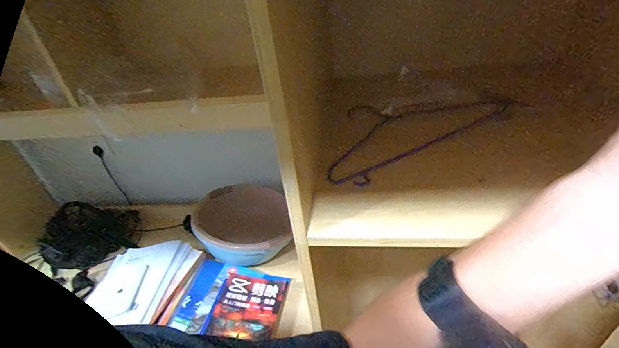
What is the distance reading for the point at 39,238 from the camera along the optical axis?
1.13m

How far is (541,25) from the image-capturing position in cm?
51.5

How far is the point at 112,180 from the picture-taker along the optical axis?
1.12m

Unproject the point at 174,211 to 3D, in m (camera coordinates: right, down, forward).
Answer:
(-0.504, 0.138, 1.176)

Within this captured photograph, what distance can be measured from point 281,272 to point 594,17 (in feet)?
2.94

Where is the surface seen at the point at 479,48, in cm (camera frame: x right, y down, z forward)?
(29.9, -22.2, 55.7)

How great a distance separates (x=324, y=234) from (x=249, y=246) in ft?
1.78

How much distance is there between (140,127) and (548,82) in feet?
2.96

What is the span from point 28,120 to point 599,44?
1.20 m

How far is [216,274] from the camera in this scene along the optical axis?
0.93 meters

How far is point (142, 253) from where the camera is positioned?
3.089ft

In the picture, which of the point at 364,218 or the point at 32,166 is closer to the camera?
the point at 364,218

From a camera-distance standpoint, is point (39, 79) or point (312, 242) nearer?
point (312, 242)

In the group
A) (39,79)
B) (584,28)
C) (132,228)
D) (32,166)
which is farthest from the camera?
(132,228)

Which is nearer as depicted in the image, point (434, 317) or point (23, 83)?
point (434, 317)

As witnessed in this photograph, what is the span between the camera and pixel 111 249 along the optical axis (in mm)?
1195

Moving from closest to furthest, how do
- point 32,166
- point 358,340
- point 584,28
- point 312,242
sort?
1. point 358,340
2. point 312,242
3. point 584,28
4. point 32,166

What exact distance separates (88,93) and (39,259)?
0.82 m

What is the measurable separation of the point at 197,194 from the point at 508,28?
3.452ft

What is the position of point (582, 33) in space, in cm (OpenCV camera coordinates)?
(43.3, -22.3, 50.0)

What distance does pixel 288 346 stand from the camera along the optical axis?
27.9cm

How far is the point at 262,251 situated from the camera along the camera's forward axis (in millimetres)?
906

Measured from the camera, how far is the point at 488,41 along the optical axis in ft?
1.79
